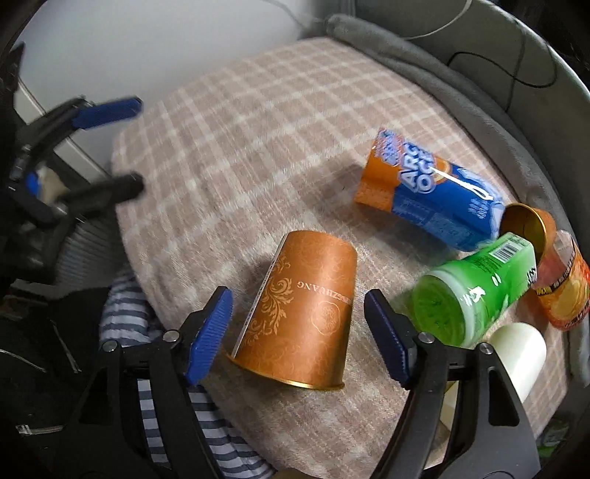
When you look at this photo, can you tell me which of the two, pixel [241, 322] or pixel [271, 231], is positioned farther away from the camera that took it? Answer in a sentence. Pixel [271, 231] is more distant.
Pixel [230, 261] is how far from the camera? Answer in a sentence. Its depth is about 17.9 cm.
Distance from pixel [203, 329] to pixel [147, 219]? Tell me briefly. 17.2 cm
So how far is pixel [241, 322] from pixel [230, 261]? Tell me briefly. Looks like 5.0 cm.
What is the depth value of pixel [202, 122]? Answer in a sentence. It's 23.6 cm away.
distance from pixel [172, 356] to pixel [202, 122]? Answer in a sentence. I get 25.9 cm.
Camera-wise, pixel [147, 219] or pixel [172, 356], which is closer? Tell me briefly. Pixel [172, 356].
